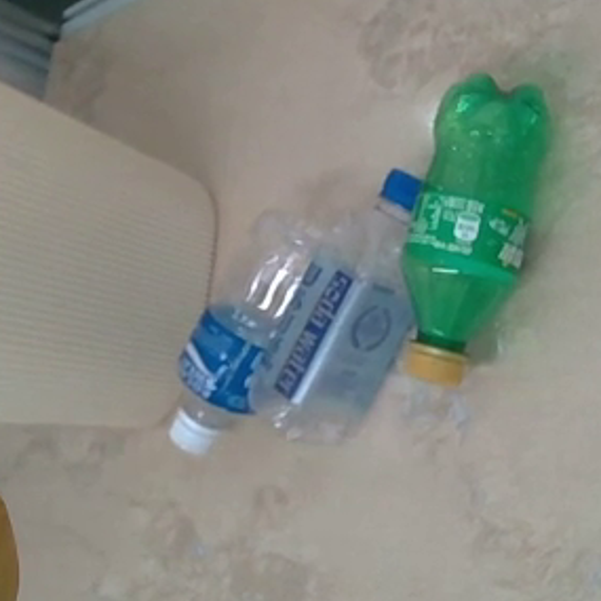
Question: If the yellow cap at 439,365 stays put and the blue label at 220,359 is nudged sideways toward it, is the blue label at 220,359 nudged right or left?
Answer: right

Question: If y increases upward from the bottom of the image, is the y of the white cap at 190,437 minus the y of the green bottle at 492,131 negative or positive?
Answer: negative

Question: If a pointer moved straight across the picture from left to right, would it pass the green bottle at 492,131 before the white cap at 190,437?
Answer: no

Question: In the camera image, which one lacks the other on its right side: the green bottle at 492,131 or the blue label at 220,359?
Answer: the green bottle

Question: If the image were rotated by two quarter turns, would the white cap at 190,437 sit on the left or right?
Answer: right

